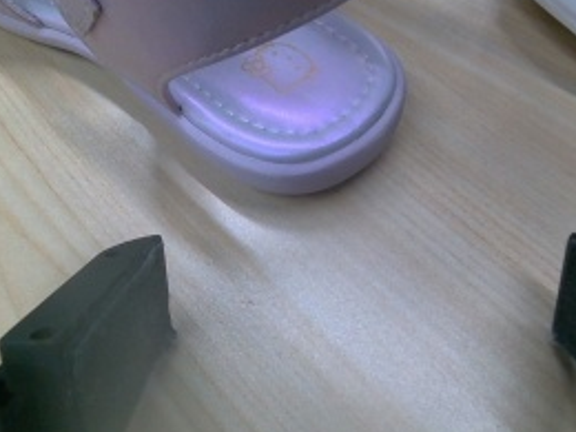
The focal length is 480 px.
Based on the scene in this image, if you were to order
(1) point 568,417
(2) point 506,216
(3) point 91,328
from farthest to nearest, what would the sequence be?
1. (2) point 506,216
2. (1) point 568,417
3. (3) point 91,328

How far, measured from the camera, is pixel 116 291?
0.072 meters

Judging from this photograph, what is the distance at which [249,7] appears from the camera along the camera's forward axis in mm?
78

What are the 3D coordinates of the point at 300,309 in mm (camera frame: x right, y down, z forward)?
(3, 20, 104)

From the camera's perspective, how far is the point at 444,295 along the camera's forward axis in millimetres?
103

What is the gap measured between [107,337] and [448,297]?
0.069m

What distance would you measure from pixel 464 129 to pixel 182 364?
9.0cm

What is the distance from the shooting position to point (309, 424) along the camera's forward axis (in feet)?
0.300

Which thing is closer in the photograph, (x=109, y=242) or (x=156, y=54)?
(x=156, y=54)

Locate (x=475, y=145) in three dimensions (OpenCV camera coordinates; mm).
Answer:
(49, -18, 123)

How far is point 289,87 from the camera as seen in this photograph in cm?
11.7

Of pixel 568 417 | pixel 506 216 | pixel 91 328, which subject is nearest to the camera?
pixel 91 328

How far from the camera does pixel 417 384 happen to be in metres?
0.094

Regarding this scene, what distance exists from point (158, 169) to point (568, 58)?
12.0cm

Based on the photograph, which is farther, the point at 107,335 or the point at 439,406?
the point at 439,406

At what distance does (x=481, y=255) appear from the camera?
10.7cm

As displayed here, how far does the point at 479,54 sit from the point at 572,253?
8.0 cm

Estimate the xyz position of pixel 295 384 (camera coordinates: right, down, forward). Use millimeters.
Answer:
(2, 34, 96)

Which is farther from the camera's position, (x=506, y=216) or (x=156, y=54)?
(x=506, y=216)

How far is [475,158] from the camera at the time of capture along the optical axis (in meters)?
0.121

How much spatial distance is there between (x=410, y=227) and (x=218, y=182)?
4.9 cm

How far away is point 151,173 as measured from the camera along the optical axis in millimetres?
125

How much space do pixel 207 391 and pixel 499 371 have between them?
0.059 meters
